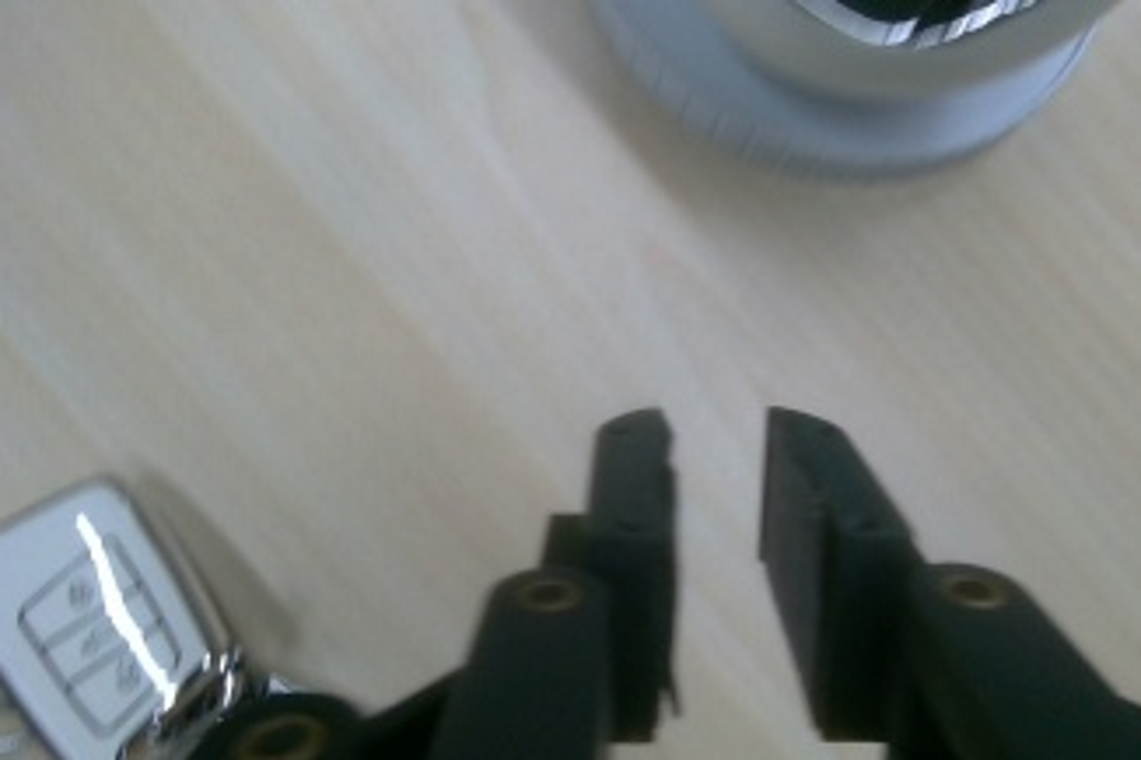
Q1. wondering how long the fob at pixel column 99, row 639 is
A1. Somewhere around 6.1 cm.

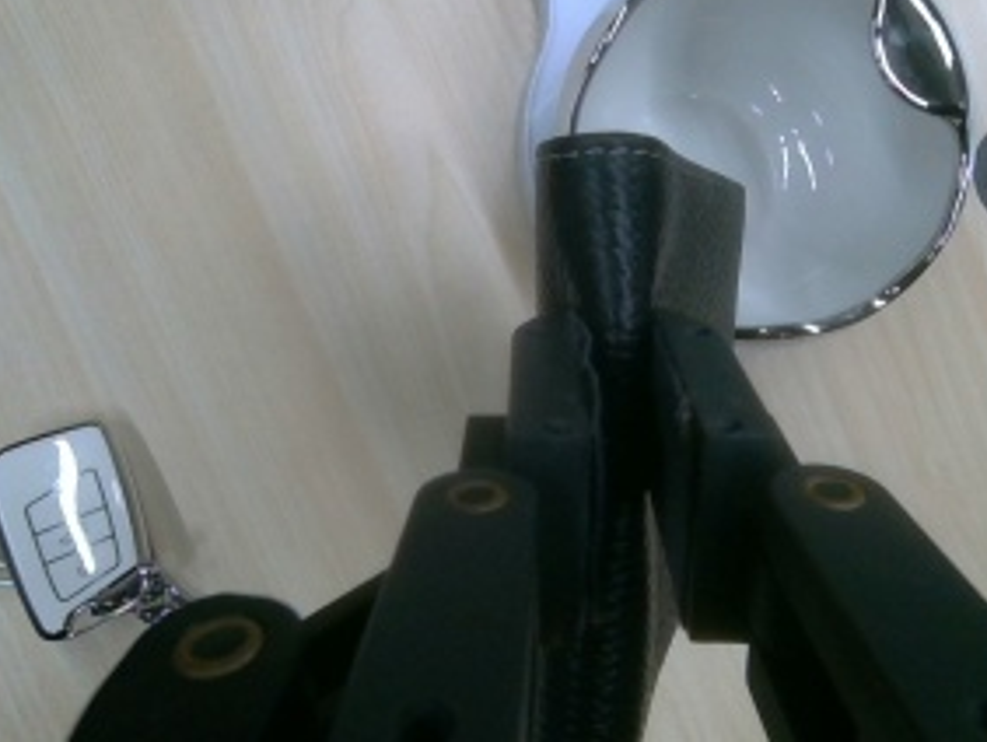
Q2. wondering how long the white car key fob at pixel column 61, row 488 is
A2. Somewhere around 6.4 cm.

